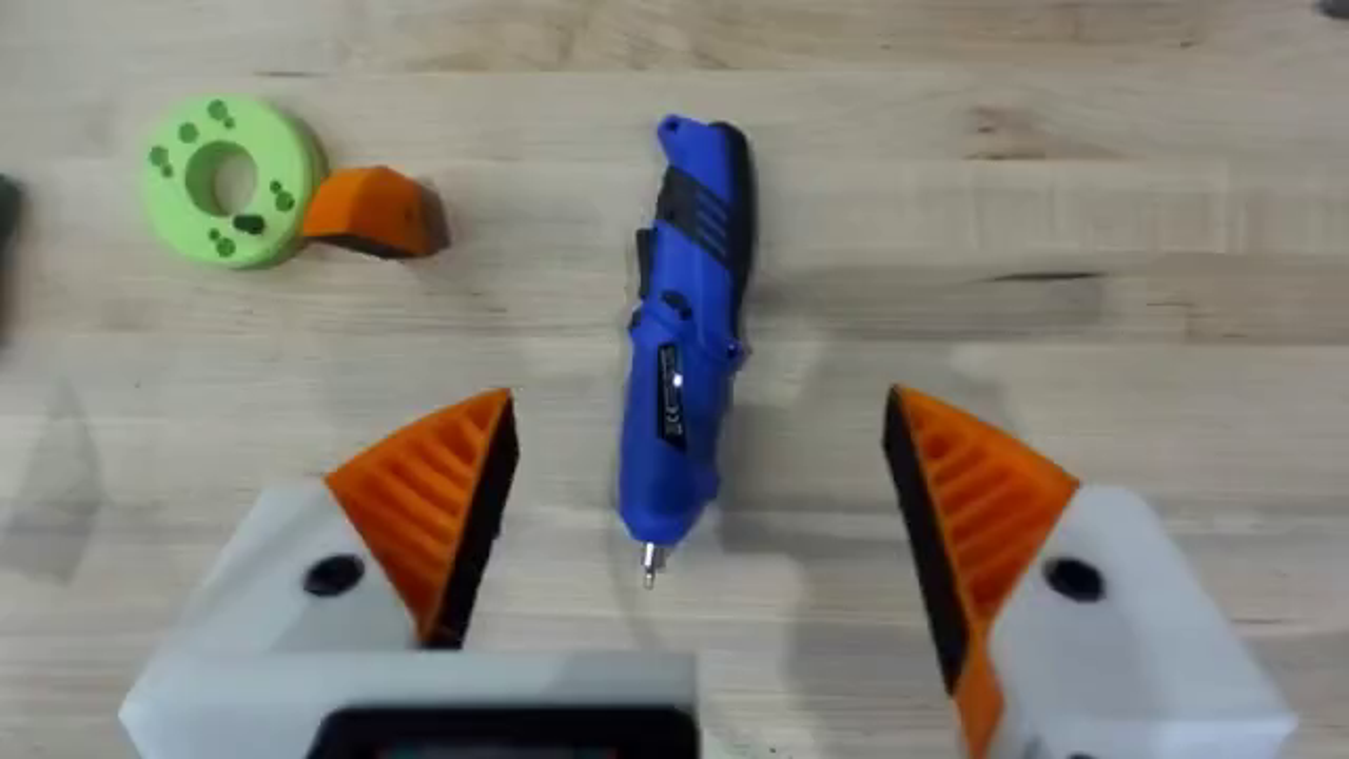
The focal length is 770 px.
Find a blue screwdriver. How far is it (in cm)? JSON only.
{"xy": [696, 245], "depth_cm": 35.7}
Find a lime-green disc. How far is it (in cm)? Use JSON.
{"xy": [218, 127], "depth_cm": 38.5}
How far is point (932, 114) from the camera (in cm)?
38.6
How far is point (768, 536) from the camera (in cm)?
39.6
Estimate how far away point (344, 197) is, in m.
0.33
